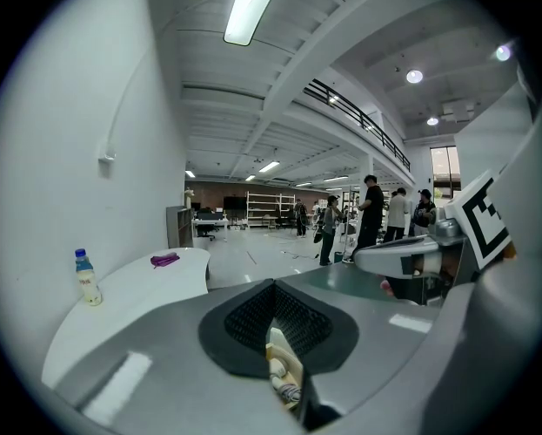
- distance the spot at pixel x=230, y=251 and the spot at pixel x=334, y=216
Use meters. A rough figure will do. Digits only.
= 2.91
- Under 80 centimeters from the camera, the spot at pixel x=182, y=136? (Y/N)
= N
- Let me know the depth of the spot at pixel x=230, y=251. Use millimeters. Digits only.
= 3665
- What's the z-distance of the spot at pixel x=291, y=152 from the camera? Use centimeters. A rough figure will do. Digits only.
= 347
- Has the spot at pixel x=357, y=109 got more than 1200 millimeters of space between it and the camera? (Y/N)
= Y
